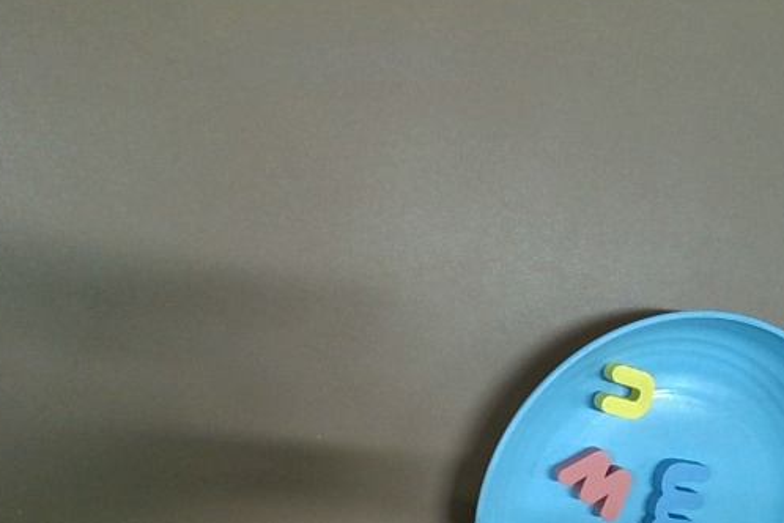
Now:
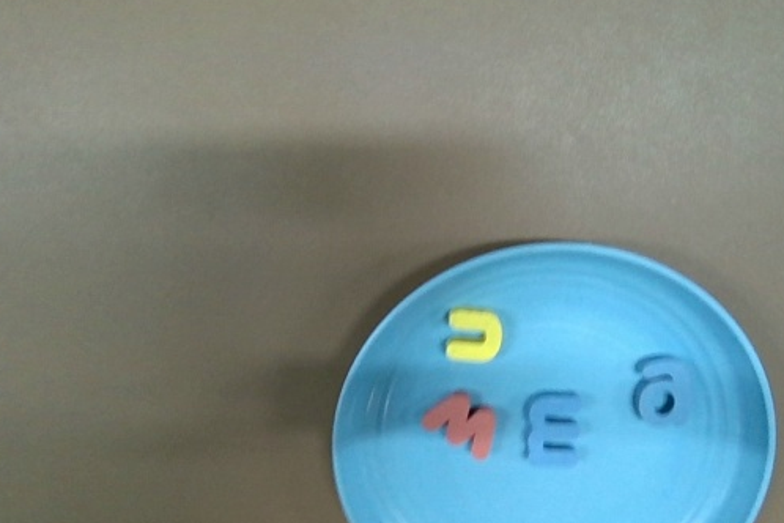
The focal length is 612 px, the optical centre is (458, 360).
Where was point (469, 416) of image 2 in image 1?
[607, 475]
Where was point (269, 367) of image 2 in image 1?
[412, 400]
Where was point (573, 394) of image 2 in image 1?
[702, 464]
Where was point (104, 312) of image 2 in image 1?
[245, 311]
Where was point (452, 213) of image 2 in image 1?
[623, 278]
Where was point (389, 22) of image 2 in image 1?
[606, 104]
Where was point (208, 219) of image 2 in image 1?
[393, 236]
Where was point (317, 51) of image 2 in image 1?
[539, 110]
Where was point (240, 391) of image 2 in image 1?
[372, 421]
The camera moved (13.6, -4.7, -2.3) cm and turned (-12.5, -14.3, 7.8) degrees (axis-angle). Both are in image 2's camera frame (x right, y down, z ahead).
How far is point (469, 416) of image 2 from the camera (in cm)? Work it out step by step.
In image 1: (607, 475)
Lens distortion: small
Without the rotation = (607, 475) rotated by (12.5, 14.3, -7.8) degrees = (786, 310)
Parallax in x = 786 - 469 = 317 px
Pixels from centre = 786 - 458 = 328 px
Depth = (focal length · move right - pixels from centre · move ahead) / parallax = (612 · 13.6 - 328 · (-2.3)) / 317 = (8323.2 - (-754.4)) / 317 = 9077.6 / 317 = 28.6 cm
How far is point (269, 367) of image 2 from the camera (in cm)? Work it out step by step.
In image 1: (412, 400)
Lens distortion: small
Without the rotation = (412, 400) rotated by (12.5, 14.3, -7.8) degrees = (563, 260)
Parallax in x = 563 - 269 = 294 px
Pixels from centre = 563 - 458 = 105 px
Depth = (focal length · move right - pixels from centre · move ahead) / parallax = (612 · 13.6 - 105 · (-2.3)) / 294 = (8323.2 - (-241.5)) / 294 = 8564.7 / 294 = 29.1 cm
